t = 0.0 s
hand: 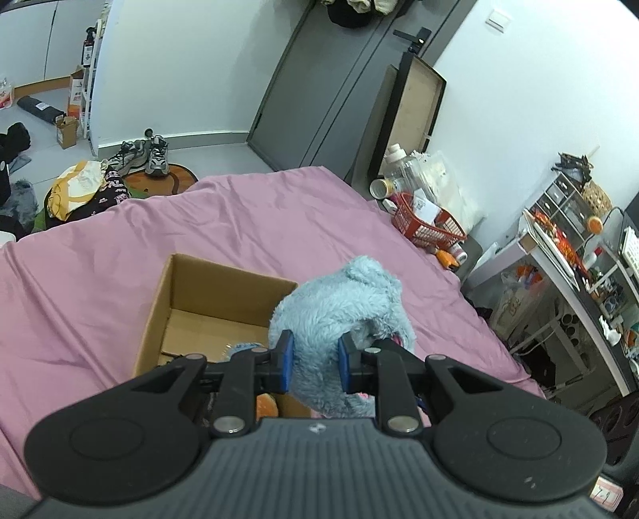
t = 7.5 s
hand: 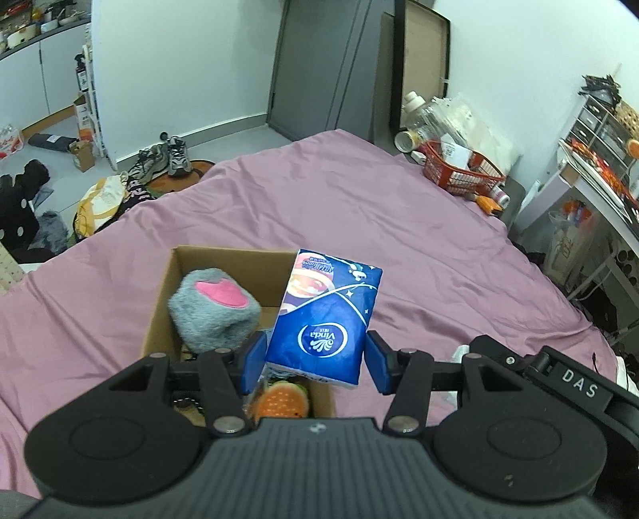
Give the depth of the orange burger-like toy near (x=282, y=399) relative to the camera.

Approx. 245 mm.

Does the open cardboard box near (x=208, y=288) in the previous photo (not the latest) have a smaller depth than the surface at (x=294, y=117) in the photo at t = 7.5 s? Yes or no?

Yes.

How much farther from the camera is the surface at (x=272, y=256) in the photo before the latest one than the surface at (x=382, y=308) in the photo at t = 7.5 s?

107 mm.

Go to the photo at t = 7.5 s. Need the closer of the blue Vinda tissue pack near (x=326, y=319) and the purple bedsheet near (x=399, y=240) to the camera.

The blue Vinda tissue pack.

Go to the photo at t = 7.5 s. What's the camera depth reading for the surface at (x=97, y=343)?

Approx. 273 mm.

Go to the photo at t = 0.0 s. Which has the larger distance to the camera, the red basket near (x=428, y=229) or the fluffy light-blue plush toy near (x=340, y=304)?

The red basket.

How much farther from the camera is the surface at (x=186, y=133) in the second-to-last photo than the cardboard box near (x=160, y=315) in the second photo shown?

1052 mm.

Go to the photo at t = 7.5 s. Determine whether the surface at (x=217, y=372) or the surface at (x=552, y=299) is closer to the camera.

The surface at (x=217, y=372).

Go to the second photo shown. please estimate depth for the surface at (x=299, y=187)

Approx. 502 mm.

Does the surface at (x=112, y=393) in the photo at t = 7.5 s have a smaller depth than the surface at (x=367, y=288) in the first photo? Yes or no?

Yes.

